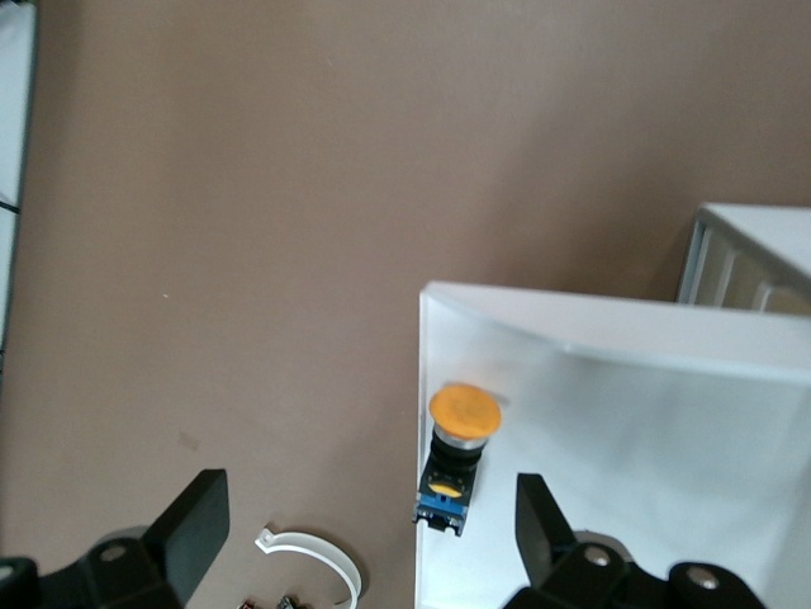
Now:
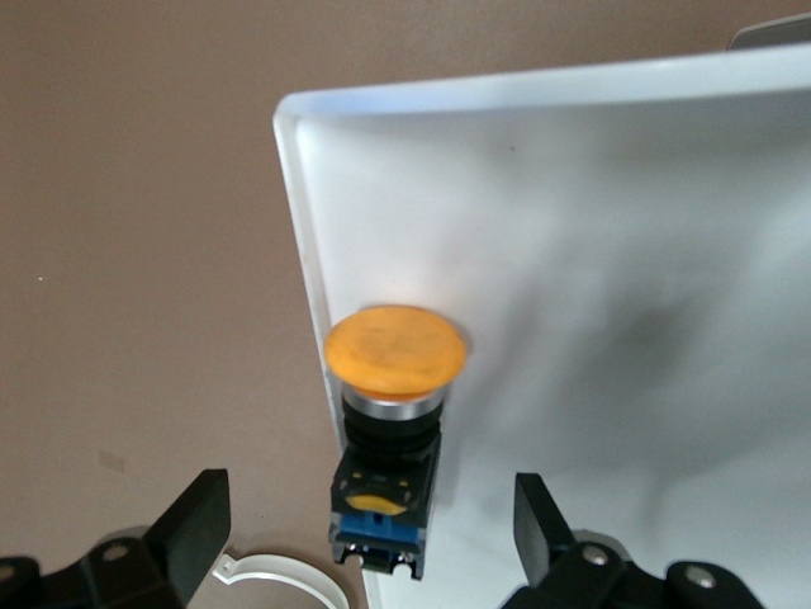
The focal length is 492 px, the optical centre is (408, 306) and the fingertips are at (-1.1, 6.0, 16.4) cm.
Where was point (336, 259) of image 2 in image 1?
[440, 359]
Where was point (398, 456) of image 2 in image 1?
[459, 467]
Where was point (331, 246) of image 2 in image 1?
[439, 353]
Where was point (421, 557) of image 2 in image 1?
[463, 523]
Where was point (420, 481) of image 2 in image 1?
[469, 481]
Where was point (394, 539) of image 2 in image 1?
[450, 511]
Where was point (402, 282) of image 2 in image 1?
[469, 373]
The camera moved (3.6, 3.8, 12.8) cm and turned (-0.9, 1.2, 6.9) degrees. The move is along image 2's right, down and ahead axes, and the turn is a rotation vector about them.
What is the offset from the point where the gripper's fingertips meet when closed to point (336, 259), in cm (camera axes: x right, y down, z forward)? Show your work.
Match in image 1: (440, 359)
Lens distortion: small
Without the rotation = (440, 359) rotated by (0.9, -1.2, -6.9) degrees = (435, 348)
Parallax in x = 435 - 336 = 99 px
Pixels from centre = 435 - 408 = 27 px
Depth = (focal length * move right - pixels from centre * move ahead) / parallax = (492 * 3.6 - 27 * 12.8) / 99 = (1771.2 - 345.6) / 99 = 1425.6 / 99 = 14.4 cm
Right of the camera = (x - centre x) * depth / focal length = (336 - 408) * 14.4 / 492 = -2.1 cm
Down from the camera = (y - centre y) * depth / focal length = (259 - 306) * 14.4 / 492 = -1.4 cm
From the fingertips = (right, down, depth) - fingertips = (-2.1, -1.4, 14.4) - (-1.1, 6.0, 16.4) = (-1.0, -7.4, -2.0) cm
Between the fingers? no
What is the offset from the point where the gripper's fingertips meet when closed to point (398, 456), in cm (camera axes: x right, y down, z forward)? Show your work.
Match in image 1: (459, 467)
Lens distortion: small
Without the rotation = (459, 467) rotated by (0.9, -1.2, -6.9) degrees = (467, 452)
Parallax in x = 467 - 398 = 69 px
Pixels from centre = 467 - 408 = 59 px
Depth = (focal length * move right - pixels from centre * move ahead) / parallax = (492 * 3.6 - 59 * 12.8) / 69 = (1771.2 - 755.2) / 69 = 1016 / 69 = 14.7 cm
Right of the camera = (x - centre x) * depth / focal length = (398 - 408) * 14.7 / 492 = -0.3 cm
Down from the camera = (y - centre y) * depth / focal length = (456 - 306) * 14.7 / 492 = 4.5 cm
From the fingertips = (right, down, depth) - fingertips = (-0.3, 4.5, 14.7) - (-1.1, 6.0, 16.4) = (0.8, -1.5, -1.7) cm
Between the fingers? maybe
